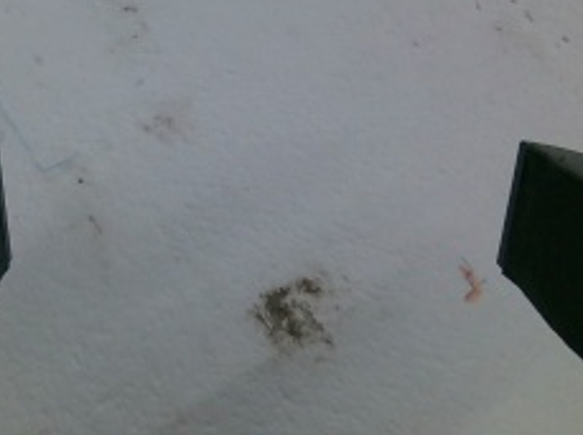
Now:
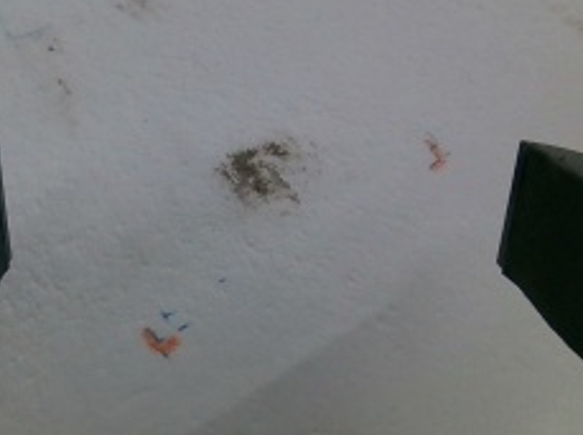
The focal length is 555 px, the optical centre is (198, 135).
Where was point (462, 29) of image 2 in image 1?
[493, 133]
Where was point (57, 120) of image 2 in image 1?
[90, 263]
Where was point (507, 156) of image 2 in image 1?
hidden
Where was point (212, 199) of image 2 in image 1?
[247, 346]
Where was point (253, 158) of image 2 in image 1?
[286, 297]
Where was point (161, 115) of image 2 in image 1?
[193, 252]
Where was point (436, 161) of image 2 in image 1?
[471, 290]
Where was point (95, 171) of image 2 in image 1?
[130, 319]
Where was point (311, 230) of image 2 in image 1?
[347, 376]
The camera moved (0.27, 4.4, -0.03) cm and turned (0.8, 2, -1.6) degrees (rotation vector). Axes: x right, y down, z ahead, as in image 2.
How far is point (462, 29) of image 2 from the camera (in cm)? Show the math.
Match in image 1: (493, 133)
Lens distortion: small
With the camera's turn undone = (493, 133) rotated by (-0.8, -2, 1.6) degrees = (468, 149)
Disparity in y = 149 - 29 = 120 px
Pixels from centre = 149 - 135 = 14 px
Depth = (focal length × move down - pixels from centre × move ahead) / disparity = (555 × 4.4 - 14 × (-0.03)) / 120 = (2442 - (-0.42)) / 120 = 2442.42 / 120 = 20.4 cm
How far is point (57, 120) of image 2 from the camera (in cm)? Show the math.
Match in image 1: (90, 263)
Lens distortion: small
With the camera's turn undone = (90, 263) rotated by (-0.8, -2, 1.6) degrees = (66, 269)
Disparity in y = 269 - 120 = 149 px
Pixels from centre = 269 - 135 = 134 px
Depth = (focal length × move down - pixels from centre × move ahead) / disparity = (555 × 4.4 - 134 × (-0.03)) / 149 = (2442 - (-4.02)) / 149 = 2446.02 / 149 = 16.4 cm
